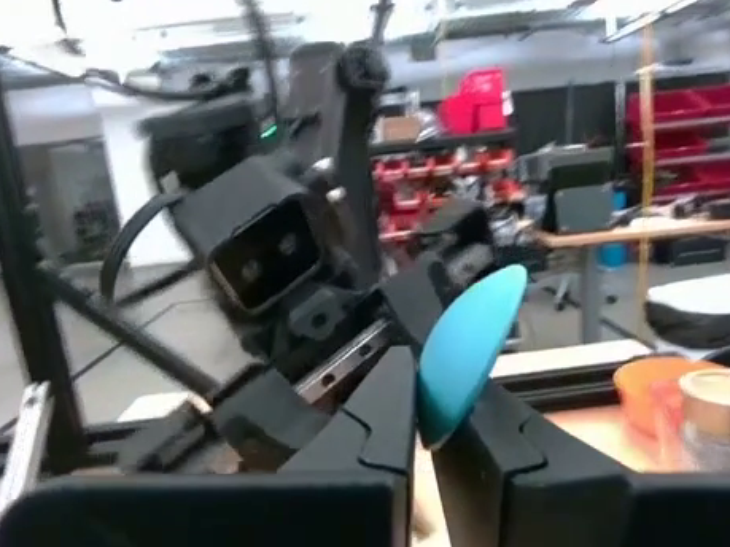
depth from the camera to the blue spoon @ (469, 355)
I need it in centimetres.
Roughly 7.9 cm
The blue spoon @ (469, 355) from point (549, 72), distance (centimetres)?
Roughly 500.2 cm
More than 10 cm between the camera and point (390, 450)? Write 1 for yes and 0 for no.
0
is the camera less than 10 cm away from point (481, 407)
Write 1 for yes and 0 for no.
1
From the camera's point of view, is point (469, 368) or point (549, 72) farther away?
Point (549, 72)
